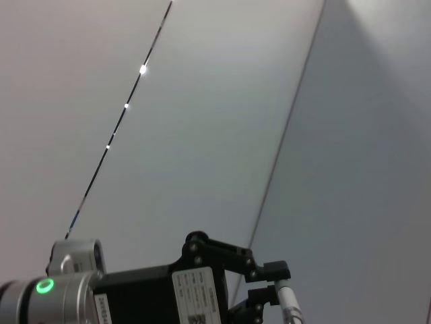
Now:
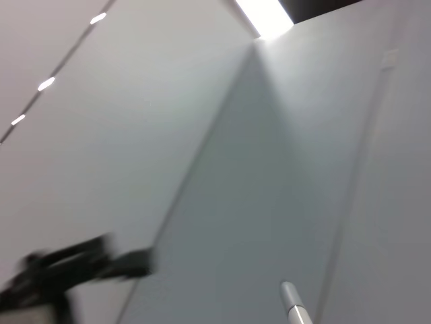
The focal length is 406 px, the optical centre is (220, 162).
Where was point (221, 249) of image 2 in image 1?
[335, 184]
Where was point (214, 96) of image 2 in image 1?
[311, 34]
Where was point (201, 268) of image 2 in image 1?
[316, 204]
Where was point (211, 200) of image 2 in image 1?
[320, 140]
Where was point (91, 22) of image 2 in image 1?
out of view
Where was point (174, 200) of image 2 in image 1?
[283, 144]
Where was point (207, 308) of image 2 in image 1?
[327, 239]
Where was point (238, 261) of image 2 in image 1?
[353, 194]
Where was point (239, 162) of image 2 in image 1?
[345, 97]
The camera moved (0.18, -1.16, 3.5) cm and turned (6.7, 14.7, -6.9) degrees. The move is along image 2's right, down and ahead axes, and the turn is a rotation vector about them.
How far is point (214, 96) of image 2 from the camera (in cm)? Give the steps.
In image 1: (311, 34)
Lens distortion: small
Without the rotation = (311, 34) rotated by (-6.7, -14.7, 6.9) degrees = (216, 92)
Shift in y = 92 - 96 = -4 px, too small to triangulate
Depth by eye ≈ 102.5 cm
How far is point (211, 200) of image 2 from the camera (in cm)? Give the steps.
In image 1: (320, 140)
Lens distortion: small
Without the rotation = (320, 140) rotated by (-6.7, -14.7, 6.9) degrees = (213, 193)
Shift in y = 193 - 200 = -7 px, too small to triangulate
Depth by eye ≈ 80.8 cm
